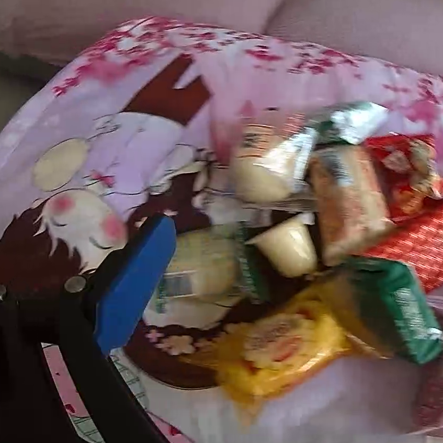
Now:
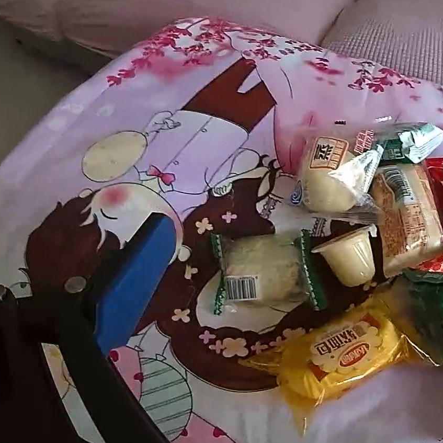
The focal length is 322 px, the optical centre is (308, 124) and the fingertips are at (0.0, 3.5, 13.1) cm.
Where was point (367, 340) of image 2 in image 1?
[300, 334]
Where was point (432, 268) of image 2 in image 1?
[376, 253]
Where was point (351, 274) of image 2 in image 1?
[289, 265]
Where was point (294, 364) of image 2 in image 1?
[230, 360]
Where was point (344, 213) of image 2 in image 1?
[281, 201]
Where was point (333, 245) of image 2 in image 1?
[268, 236]
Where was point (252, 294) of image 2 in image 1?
[189, 290]
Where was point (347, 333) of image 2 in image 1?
[280, 327]
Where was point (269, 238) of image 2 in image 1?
[204, 232]
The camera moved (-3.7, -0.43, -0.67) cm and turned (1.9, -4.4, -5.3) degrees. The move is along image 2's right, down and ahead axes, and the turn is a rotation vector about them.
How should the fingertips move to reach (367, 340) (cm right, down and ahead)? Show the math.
In image 1: (300, 334)
Lens distortion: too large to triangulate
Estimated depth ≈ 15.2 cm
Right of the camera ≈ 3.3 cm
Down from the camera ≈ 12.3 cm
From the fingertips = (right, down, depth) - fingertips = (3.3, 12.3, 15.2) - (0.0, 3.5, 13.1) = (3.3, 8.8, 2.1) cm
Between the fingers? no
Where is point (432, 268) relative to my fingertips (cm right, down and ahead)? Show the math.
In image 1: (376, 253)
Lens distortion: too large to triangulate
Estimated depth ≈ 20.7 cm
Right of the camera ≈ 9.0 cm
Down from the camera ≈ 10.5 cm
From the fingertips = (right, down, depth) - fingertips = (9.0, 10.5, 20.7) - (0.0, 3.5, 13.1) = (9.0, 7.0, 7.6) cm
Between the fingers? no
